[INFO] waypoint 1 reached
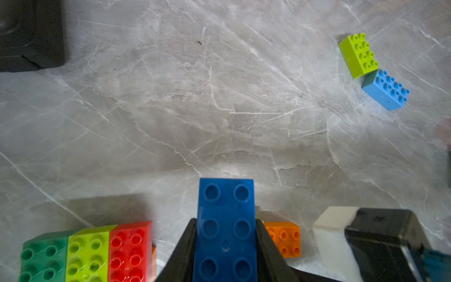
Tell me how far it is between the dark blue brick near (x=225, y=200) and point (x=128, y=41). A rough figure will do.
The direct distance between the dark blue brick near (x=225, y=200) and point (x=128, y=41) works out to 24 centimetres.
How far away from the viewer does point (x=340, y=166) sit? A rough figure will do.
The camera is separated from point (x=340, y=166) by 24 centimetres.
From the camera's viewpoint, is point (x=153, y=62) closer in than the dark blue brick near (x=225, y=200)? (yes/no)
no
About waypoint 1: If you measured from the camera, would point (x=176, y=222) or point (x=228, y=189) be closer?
Between point (x=176, y=222) and point (x=228, y=189), the lens is nearest to point (x=228, y=189).
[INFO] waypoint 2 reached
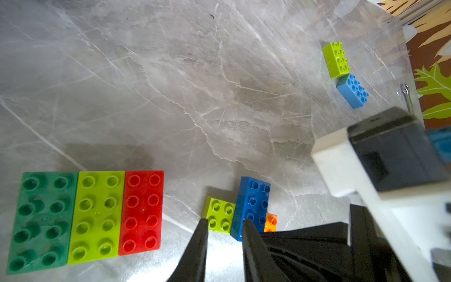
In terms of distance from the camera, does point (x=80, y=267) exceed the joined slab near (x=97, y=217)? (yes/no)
yes
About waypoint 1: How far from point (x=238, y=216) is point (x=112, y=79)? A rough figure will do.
Taking depth into account, point (x=112, y=79) and point (x=238, y=216) are 22 centimetres apart.
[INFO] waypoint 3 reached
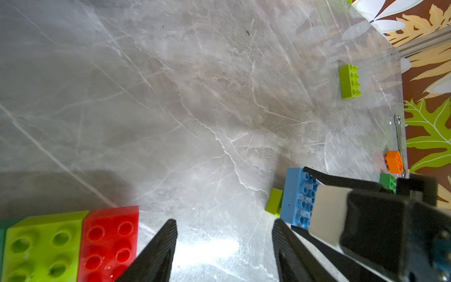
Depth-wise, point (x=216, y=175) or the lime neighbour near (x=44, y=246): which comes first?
Looking at point (x=216, y=175) and the lime neighbour near (x=44, y=246), what sits nearer the lens is the lime neighbour near (x=44, y=246).
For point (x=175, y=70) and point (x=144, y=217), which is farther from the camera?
When point (x=175, y=70) and point (x=144, y=217) are compared by camera distance, the farther is point (x=175, y=70).
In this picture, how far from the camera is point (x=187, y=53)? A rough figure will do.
From the lens, point (x=187, y=53) is about 18 centimetres away.
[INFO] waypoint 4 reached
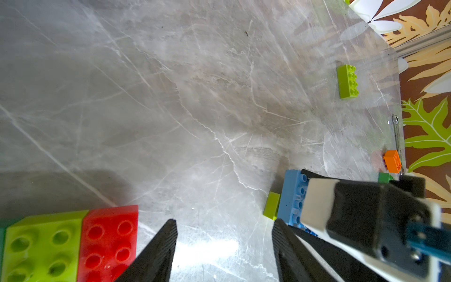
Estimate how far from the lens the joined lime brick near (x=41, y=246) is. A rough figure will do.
The distance between the lens and the joined lime brick near (x=41, y=246) is 9 centimetres.
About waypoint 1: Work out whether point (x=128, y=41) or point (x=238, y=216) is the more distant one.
Checking point (x=128, y=41) against point (x=238, y=216), the farther from the camera turns out to be point (x=128, y=41).
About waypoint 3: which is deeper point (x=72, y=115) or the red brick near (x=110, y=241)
Looking at point (x=72, y=115) and the red brick near (x=110, y=241), the one further back is point (x=72, y=115).
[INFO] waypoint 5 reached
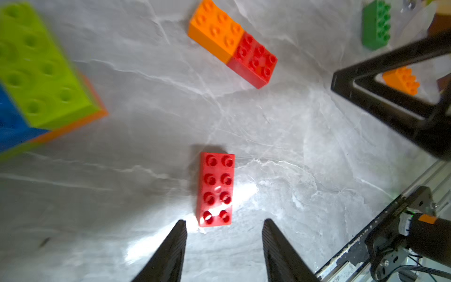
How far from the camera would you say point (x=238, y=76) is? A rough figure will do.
Point (x=238, y=76) appears at a camera distance of 18 centimetres.
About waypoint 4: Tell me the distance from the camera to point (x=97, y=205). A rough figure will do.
The distance from the camera to point (x=97, y=205) is 13 centimetres.
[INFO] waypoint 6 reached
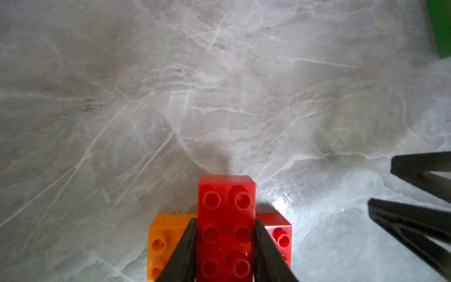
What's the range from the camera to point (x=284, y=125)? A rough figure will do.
Along the camera's viewing axis, point (x=284, y=125) is 13 centimetres out.
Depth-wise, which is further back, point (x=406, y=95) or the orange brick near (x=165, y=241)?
Checking point (x=406, y=95) against the orange brick near (x=165, y=241), the farther from the camera turns out to be point (x=406, y=95).
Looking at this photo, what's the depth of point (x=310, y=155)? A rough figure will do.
The depth of point (x=310, y=155) is 13 centimetres.
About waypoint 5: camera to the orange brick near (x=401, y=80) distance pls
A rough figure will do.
Looking through the camera, the orange brick near (x=401, y=80) is about 27 centimetres away.
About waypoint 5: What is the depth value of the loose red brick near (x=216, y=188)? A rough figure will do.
The distance between the lens and the loose red brick near (x=216, y=188) is 15 centimetres.
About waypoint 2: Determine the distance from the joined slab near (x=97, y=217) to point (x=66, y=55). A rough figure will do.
The estimated distance from point (x=66, y=55) to the joined slab near (x=97, y=217) is 16 centimetres.
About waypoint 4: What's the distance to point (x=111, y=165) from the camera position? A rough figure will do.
The depth of point (x=111, y=165) is 14 centimetres.
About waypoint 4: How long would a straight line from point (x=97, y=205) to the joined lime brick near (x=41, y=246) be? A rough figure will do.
Measured in 3D, the distance from point (x=97, y=205) to the joined lime brick near (x=41, y=246) is 4 centimetres.
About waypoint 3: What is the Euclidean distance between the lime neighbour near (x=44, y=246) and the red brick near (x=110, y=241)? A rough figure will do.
Taking depth into account, the lime neighbour near (x=44, y=246) and the red brick near (x=110, y=241) are 3 centimetres apart.
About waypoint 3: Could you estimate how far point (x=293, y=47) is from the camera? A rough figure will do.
Judging by eye, point (x=293, y=47) is 27 centimetres from the camera.
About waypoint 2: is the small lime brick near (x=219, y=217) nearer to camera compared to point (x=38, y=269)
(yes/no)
no
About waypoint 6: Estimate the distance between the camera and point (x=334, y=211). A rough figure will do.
Point (x=334, y=211) is at a depth of 13 centimetres.
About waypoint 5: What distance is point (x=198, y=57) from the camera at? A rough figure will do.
The depth of point (x=198, y=57) is 17 centimetres.
